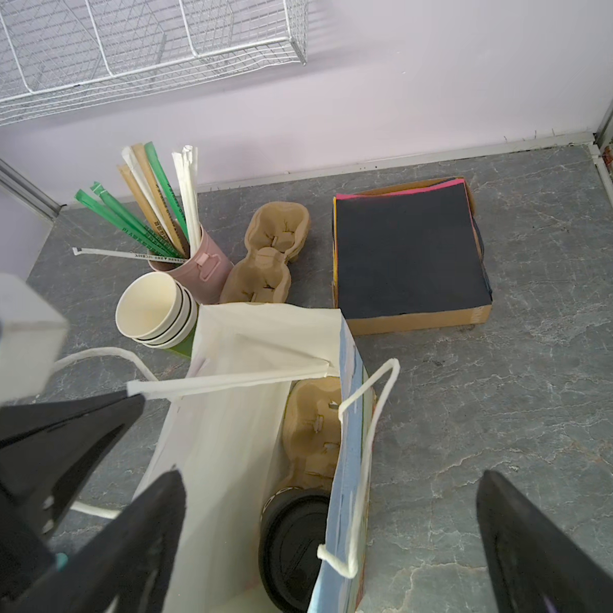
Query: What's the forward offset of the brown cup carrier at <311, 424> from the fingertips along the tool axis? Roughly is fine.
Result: 11 inches
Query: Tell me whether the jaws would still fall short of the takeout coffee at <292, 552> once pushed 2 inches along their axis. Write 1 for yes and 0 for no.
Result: 1
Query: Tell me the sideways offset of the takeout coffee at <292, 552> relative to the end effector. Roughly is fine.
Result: Left: 1 inch
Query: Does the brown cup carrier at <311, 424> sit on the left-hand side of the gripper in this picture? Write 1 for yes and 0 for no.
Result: 1
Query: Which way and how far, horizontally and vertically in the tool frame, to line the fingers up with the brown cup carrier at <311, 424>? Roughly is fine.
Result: Left: 1 inch, then down: 10 inches
